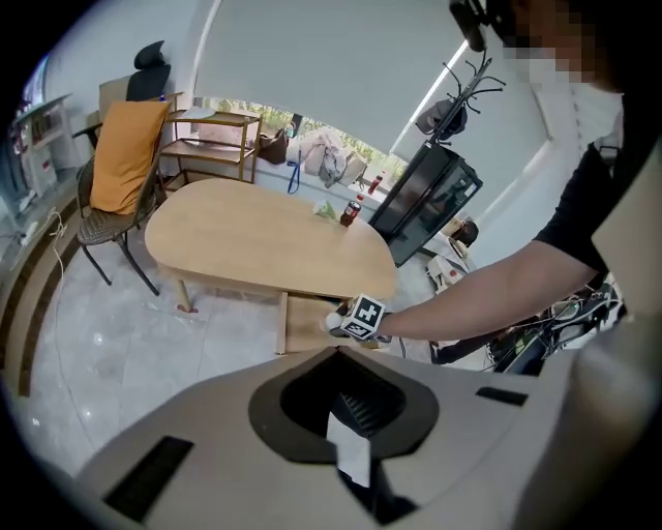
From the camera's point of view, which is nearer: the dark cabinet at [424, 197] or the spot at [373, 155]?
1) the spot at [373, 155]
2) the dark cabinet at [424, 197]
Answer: 2) the dark cabinet at [424, 197]
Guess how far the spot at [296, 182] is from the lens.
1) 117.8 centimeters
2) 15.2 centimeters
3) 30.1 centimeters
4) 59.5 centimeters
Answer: 1) 117.8 centimeters
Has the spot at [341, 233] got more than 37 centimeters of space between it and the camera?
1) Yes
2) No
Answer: 1) Yes
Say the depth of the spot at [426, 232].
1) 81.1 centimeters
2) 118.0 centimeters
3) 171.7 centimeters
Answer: 2) 118.0 centimeters
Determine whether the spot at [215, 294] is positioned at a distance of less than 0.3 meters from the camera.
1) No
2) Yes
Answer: 1) No
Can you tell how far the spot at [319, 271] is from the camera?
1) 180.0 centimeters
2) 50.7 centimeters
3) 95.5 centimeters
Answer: 2) 50.7 centimeters
